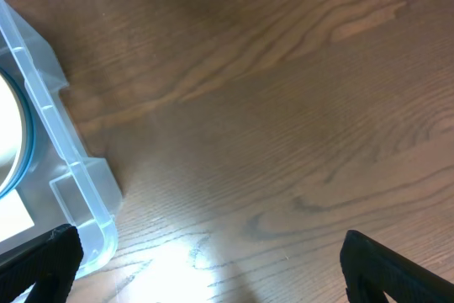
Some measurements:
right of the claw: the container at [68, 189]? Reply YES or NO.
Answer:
NO
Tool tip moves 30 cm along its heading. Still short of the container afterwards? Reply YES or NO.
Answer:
NO
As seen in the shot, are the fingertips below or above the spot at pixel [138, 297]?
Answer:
above
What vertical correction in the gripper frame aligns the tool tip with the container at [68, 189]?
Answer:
down: 11.7 cm
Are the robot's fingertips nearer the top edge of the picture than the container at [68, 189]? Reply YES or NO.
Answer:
NO
